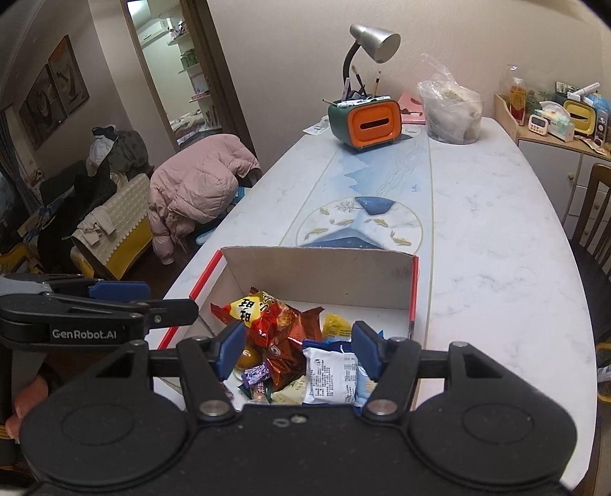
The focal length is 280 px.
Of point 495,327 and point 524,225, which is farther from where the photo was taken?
point 524,225

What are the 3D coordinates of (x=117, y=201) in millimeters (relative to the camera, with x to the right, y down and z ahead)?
(-1243, -397, 1617)

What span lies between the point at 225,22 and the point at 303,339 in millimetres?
1512

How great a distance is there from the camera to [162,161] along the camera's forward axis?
2050 millimetres

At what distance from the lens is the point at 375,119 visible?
747mm

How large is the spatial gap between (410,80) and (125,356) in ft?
4.34

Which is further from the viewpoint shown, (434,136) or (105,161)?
(105,161)

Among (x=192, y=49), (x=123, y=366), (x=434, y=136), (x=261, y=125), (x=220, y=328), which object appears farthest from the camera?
(x=192, y=49)

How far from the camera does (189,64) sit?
247.1 cm

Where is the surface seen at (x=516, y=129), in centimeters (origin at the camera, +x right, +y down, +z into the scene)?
(72.2, -43.7, 66.7)

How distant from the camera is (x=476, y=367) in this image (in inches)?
2.90

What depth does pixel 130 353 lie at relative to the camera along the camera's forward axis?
0.08 m

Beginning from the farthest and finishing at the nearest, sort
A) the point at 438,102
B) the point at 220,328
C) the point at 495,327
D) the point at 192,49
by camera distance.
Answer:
the point at 192,49 → the point at 438,102 → the point at 220,328 → the point at 495,327

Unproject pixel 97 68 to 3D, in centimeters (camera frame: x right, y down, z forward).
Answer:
(-154.2, -146.2, 136.0)

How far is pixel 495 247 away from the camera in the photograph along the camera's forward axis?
0.43 metres

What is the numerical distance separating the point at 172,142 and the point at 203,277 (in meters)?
2.24

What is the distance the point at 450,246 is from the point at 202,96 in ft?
10.90

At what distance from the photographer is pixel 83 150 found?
2.02 m

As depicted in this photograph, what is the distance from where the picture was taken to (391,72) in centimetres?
98.9

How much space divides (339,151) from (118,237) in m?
1.60

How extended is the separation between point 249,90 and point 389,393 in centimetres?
155.1

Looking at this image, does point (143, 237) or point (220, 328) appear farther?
point (143, 237)

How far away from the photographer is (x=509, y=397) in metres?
0.05
